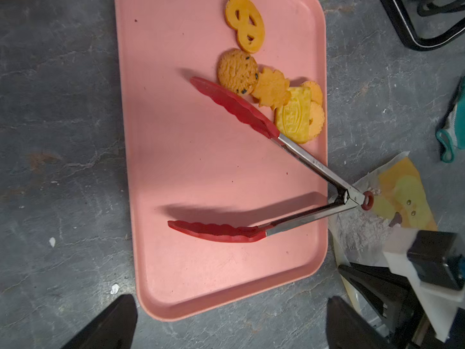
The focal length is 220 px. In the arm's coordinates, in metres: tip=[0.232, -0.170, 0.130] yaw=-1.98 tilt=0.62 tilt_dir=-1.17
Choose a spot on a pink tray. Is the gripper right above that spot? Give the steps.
Pink tray: pixel (184, 266)
Going straight down, the gripper lands at: (173, 240)
Gap right in the picture ≈ 0.010 m
Gap up in the picture ≈ -0.024 m
Picture right, in the arm's axes = (cos(yaw), sin(yaw)) = (cos(-1.98), sin(-1.98)) = (-0.398, -0.917)
Picture up, in the arm's axes = (-sin(yaw), cos(yaw)) = (0.917, -0.398)
Move = gap right × picture right + gap up × picture up = 0.010 × (-0.398, -0.917) + (-0.024) × (0.917, -0.398) = (-0.026, 0.000) m
Target = tip + move = (0.232, -0.170) + (-0.026, 0.000) = (0.206, -0.170) m
Distance to move = √((-0.026)² + 0.000²) = 0.026 m
Lined up (within 0.02 m)? 0.026 ≥ 0.02, so no
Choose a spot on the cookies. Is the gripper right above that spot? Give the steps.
Cookies: pixel (238, 71)
Going straight down, the gripper lands at: (173, 240)
Gap right in the picture ≈ 0.061 m
Gap up in the picture ≈ 0.149 m
Picture right, in the arm's axes = (cos(yaw), sin(yaw)) = (cos(-1.98), sin(-1.98)) = (-0.398, -0.917)
Picture up, in the arm's axes = (-sin(yaw), cos(yaw)) = (0.917, -0.398)
Move = gap right × picture right + gap up × picture up = 0.061 × (-0.398, -0.917) + 0.149 × (0.917, -0.398) = (0.112, -0.115) m
Target = tip + move = (0.232, -0.170) + (0.112, -0.115) = (0.344, -0.285) m
Distance to move = √(0.112² + (-0.115)²) = 0.161 m
Lined up (within 0.02 m)? 0.161 ≥ 0.02, so no
